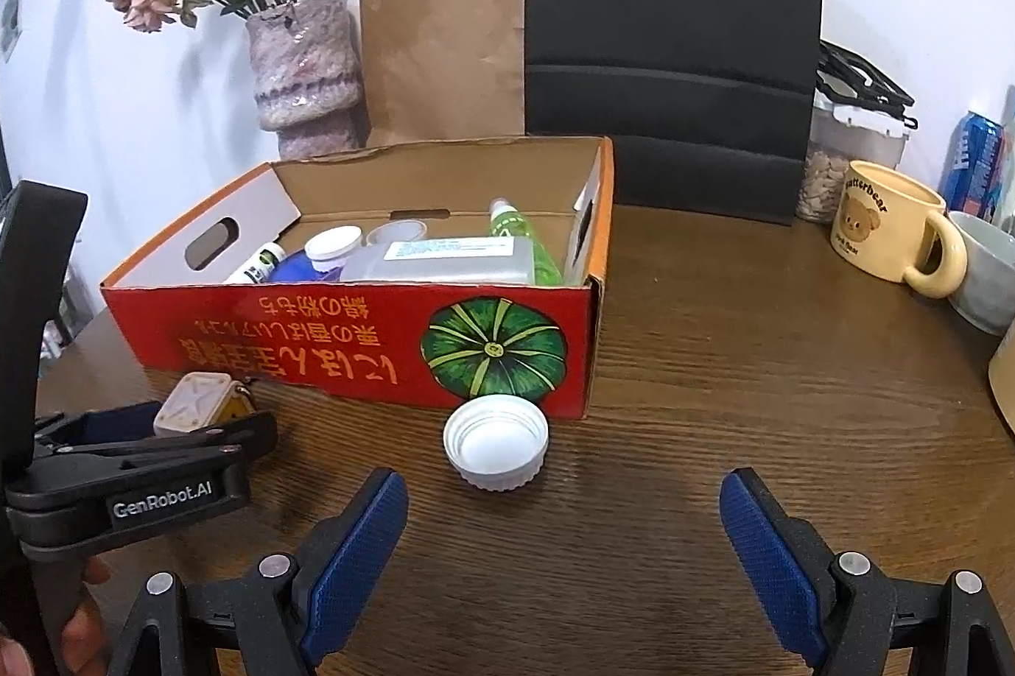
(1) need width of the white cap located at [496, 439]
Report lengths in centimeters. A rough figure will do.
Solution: The real width of the white cap located at [496, 439] is roughly 4 centimeters.
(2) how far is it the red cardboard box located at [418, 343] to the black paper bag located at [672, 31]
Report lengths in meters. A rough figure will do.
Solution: The red cardboard box located at [418, 343] and the black paper bag located at [672, 31] sit about 0.32 meters from each other.
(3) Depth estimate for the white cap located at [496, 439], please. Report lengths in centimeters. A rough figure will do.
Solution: The white cap located at [496, 439] has a depth from the camera of 17 centimeters.
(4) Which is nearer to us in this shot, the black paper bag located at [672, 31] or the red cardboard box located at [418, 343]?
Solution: Measured from the camera, the closer of the black paper bag located at [672, 31] and the red cardboard box located at [418, 343] is the red cardboard box.
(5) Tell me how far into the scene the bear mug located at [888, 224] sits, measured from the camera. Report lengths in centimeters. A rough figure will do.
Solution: The bear mug located at [888, 224] appears at a camera distance of 27 centimeters.
